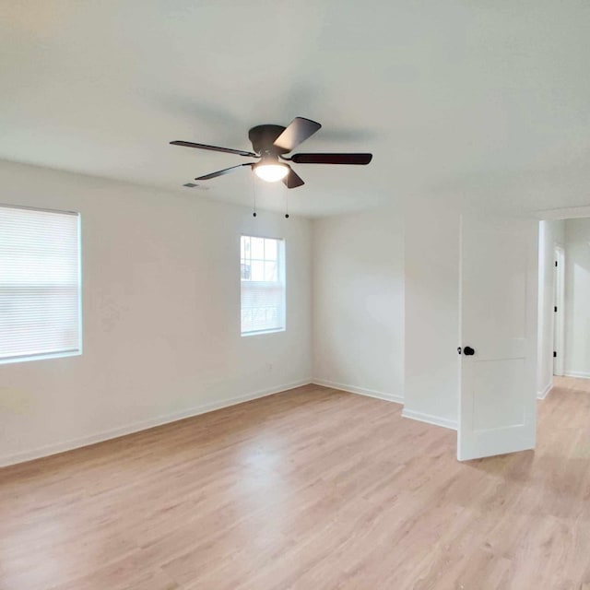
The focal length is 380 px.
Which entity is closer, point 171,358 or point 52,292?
point 52,292

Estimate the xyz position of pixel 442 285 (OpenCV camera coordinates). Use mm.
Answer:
(1599, -105, 4074)

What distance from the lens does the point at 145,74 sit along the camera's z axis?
69.6 inches

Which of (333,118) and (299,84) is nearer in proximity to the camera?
(299,84)

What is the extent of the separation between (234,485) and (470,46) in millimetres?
2993

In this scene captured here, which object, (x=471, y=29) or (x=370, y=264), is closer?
(x=471, y=29)

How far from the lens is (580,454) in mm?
3350

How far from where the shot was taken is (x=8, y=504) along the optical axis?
2549 mm

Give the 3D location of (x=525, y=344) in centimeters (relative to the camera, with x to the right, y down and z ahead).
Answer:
(205, 44, 337)

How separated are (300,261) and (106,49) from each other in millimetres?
4123

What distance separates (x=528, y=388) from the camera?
3.40 m

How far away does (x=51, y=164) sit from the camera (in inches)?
125

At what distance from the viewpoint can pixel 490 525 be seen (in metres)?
2.35

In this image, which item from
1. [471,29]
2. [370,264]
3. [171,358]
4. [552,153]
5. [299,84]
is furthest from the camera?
[370,264]

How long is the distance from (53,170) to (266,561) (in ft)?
11.3

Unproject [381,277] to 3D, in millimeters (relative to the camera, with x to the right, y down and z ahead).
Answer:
(1132, -224, 4953)

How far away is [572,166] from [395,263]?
213 centimetres

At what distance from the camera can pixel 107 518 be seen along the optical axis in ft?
7.88

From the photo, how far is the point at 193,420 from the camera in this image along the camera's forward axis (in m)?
4.19

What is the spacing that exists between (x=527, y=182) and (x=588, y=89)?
1734 mm

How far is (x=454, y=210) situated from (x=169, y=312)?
324 centimetres

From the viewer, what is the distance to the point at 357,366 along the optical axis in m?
5.25

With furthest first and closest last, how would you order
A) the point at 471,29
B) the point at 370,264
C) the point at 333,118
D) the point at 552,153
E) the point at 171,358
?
the point at 370,264
the point at 171,358
the point at 552,153
the point at 333,118
the point at 471,29
